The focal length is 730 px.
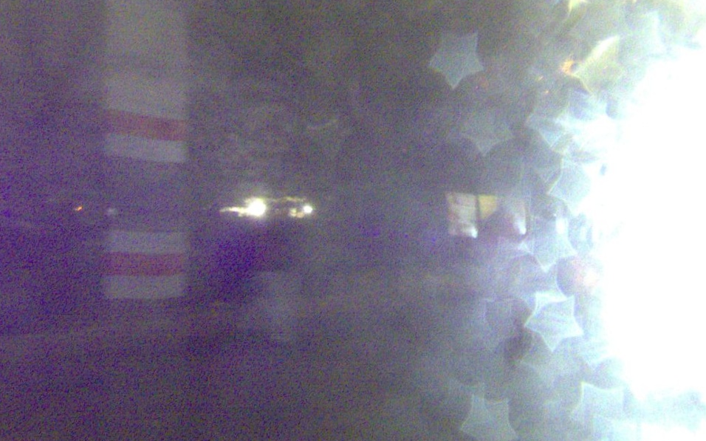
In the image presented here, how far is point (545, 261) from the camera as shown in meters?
18.0

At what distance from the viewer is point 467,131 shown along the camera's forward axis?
47.1ft

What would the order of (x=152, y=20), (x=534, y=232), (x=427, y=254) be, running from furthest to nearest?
1. (x=534, y=232)
2. (x=427, y=254)
3. (x=152, y=20)

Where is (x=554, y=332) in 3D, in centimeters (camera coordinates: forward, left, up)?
(916, -247, -133)

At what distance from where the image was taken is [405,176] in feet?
42.4

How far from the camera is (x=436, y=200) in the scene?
1564 centimetres

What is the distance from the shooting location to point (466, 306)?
1152 centimetres

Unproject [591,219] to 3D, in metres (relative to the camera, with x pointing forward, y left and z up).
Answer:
(20.36, -6.47, 0.03)

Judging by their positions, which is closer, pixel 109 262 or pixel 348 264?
pixel 109 262

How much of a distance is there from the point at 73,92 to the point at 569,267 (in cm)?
1305

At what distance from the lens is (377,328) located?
9063 mm

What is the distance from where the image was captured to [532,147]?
60.6ft

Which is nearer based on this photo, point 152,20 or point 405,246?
point 152,20

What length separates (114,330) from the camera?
788 cm

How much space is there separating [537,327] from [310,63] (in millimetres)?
4724

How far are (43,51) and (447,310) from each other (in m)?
6.66

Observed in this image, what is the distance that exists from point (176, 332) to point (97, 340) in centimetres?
98

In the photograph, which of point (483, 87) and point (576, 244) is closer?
point (483, 87)

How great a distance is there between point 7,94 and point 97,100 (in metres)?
1.23

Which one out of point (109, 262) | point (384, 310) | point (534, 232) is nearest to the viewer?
point (109, 262)

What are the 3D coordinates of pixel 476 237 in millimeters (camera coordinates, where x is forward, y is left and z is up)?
(15731, -2620, -344)

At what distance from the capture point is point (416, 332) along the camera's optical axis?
29.1 ft

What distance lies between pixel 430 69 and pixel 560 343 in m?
5.84
